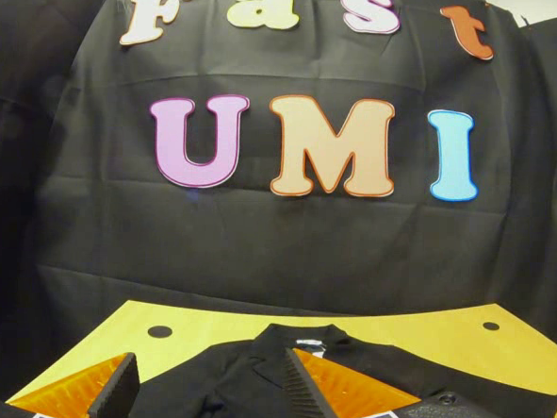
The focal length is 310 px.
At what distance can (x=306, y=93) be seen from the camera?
0.764m

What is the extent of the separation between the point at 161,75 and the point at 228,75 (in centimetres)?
22.6

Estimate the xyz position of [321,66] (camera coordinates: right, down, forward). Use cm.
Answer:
(14.3, -45.1, 75.5)

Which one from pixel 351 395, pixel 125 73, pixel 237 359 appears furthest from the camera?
pixel 125 73

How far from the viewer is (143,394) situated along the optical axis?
1.050 ft

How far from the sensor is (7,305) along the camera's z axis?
537 mm

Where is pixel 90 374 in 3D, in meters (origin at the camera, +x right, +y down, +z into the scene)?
(-0.076, 0.082, 0.090)

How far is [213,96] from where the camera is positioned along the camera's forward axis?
78.6 cm

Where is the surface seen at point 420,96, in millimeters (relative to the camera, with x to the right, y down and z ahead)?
(419, -349, 722)

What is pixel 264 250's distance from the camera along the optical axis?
805 mm

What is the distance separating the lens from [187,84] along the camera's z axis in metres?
0.795

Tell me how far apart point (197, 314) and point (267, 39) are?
87.8 centimetres

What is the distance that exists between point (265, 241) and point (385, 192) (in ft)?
1.179

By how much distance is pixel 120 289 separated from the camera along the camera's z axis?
2.618 feet

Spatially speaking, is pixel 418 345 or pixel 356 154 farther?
pixel 356 154

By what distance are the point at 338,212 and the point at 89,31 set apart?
3.754ft

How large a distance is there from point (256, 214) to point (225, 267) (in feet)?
0.623

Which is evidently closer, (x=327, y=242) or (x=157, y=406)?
(x=157, y=406)

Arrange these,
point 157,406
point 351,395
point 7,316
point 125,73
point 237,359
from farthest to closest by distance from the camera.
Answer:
point 125,73
point 7,316
point 237,359
point 157,406
point 351,395

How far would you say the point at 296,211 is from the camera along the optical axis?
0.792 meters

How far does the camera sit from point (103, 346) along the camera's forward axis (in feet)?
1.358

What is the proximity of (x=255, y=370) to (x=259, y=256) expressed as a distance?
15.92 inches

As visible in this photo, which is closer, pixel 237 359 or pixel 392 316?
pixel 237 359
